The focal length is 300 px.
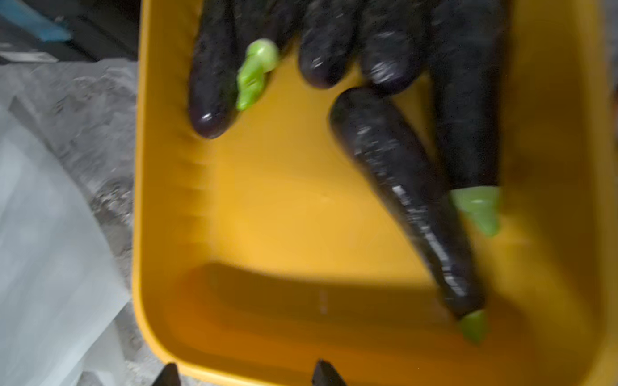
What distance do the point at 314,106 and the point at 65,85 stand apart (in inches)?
12.23

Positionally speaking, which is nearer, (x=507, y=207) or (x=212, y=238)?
(x=507, y=207)

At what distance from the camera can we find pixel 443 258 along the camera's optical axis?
196 mm

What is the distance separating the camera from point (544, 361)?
16.7 cm

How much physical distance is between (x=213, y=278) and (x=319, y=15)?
7.96 inches

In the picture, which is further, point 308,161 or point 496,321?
point 308,161

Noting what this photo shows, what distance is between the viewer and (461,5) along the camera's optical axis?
19.1 centimetres

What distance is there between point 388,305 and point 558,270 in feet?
0.29

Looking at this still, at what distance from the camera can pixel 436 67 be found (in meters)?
0.21

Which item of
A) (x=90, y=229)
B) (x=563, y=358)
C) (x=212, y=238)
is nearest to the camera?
(x=563, y=358)

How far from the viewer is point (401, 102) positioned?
9.18 inches

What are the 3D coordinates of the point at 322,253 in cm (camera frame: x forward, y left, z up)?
(23.1, -0.8, -4.3)

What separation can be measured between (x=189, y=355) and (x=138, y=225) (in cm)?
8.9

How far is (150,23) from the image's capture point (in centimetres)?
21.1

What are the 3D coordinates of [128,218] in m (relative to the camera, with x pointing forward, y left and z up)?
(0.276, 0.184, -0.024)

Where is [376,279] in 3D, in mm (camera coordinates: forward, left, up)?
(221, -45, -57)

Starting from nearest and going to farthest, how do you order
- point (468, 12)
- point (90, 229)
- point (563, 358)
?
point (563, 358) → point (468, 12) → point (90, 229)

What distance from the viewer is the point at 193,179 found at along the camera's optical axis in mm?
239

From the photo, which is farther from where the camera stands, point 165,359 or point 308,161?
point 308,161

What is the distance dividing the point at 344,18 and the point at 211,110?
0.11 metres

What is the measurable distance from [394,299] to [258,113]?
0.17 metres

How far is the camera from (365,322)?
21.8 centimetres

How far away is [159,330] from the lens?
0.600 feet
